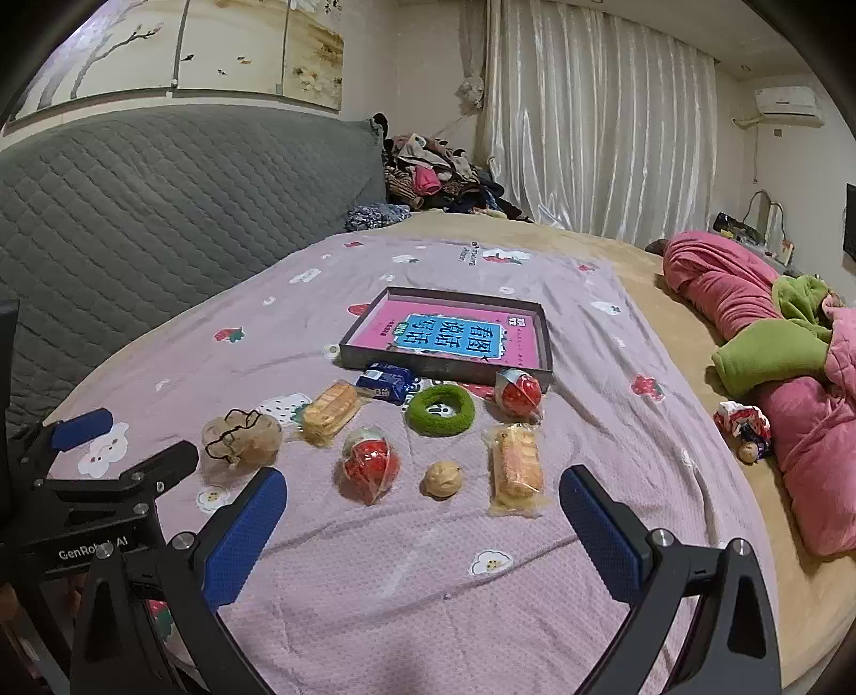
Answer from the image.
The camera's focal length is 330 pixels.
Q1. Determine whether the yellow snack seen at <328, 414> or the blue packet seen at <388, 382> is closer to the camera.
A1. yellow snack

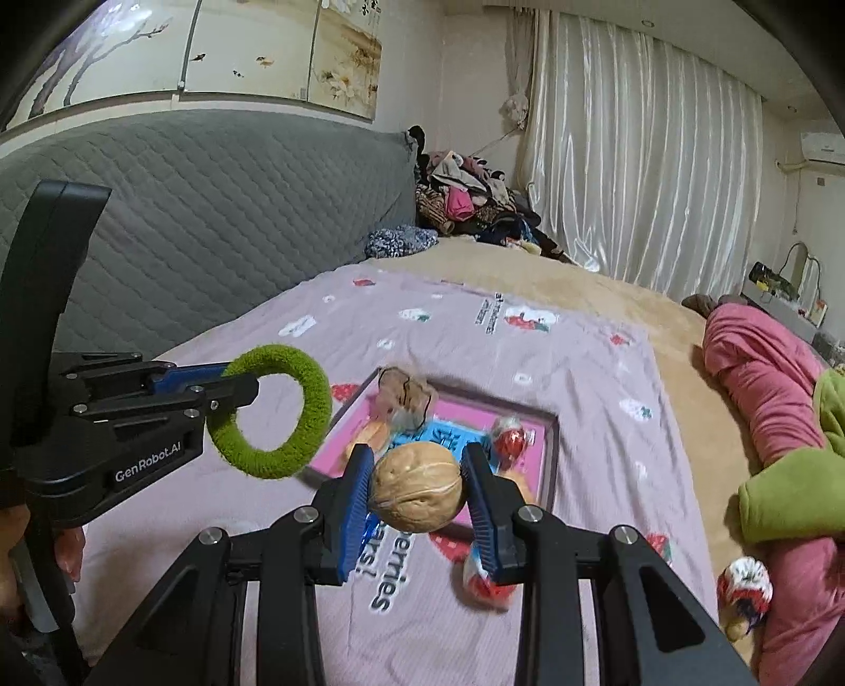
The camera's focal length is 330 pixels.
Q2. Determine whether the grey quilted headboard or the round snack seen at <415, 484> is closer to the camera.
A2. round snack

